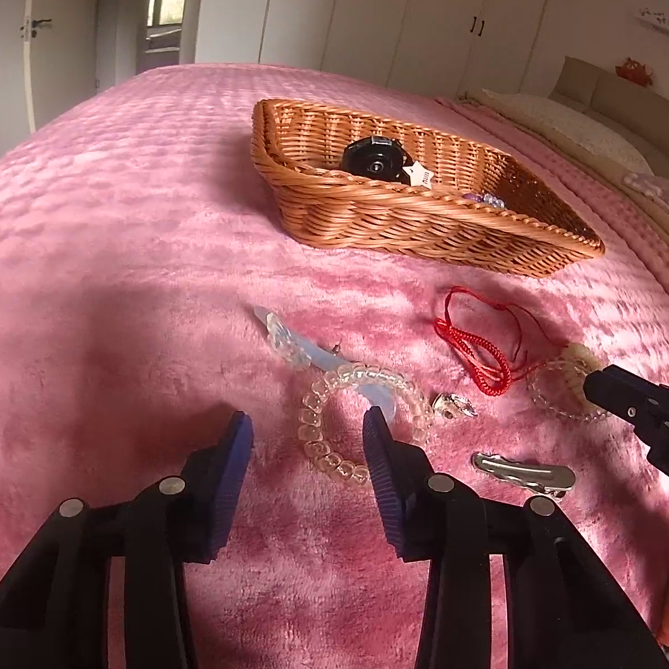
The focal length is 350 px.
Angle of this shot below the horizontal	47 deg
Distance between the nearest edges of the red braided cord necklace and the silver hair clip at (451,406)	13 mm
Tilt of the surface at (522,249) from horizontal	56 deg
